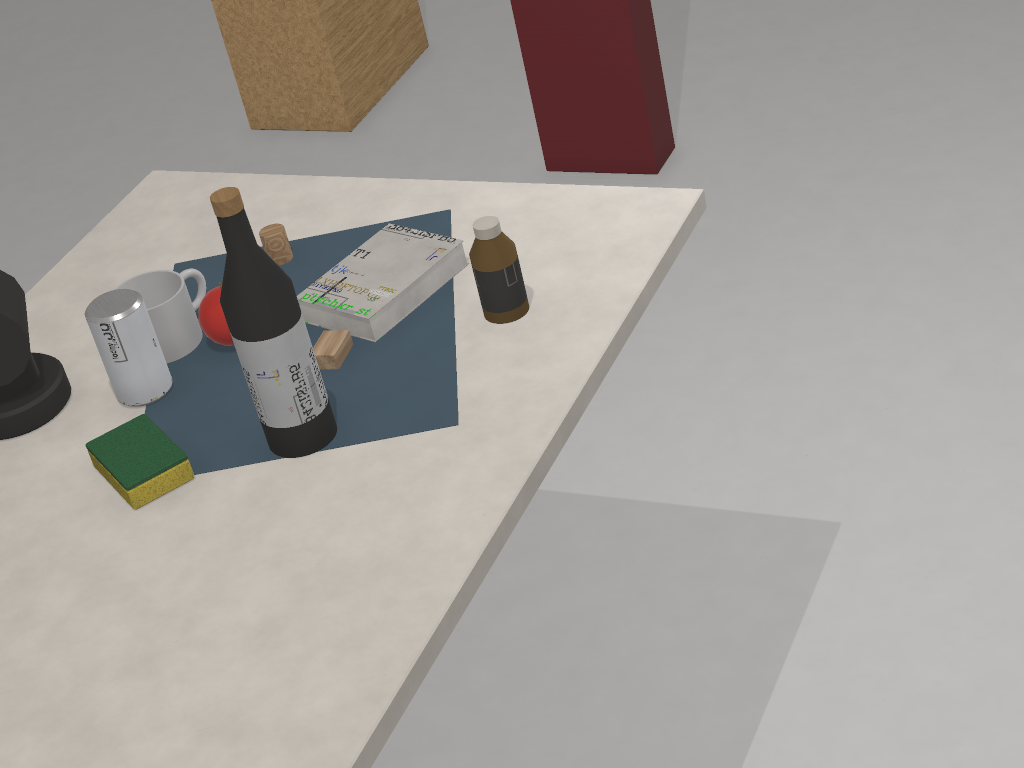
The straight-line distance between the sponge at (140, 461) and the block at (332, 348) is 26 centimetres.
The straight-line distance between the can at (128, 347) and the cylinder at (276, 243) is 30 centimetres.
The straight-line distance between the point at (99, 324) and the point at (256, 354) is 25 centimetres.
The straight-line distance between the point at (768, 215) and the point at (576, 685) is 136 centimetres.
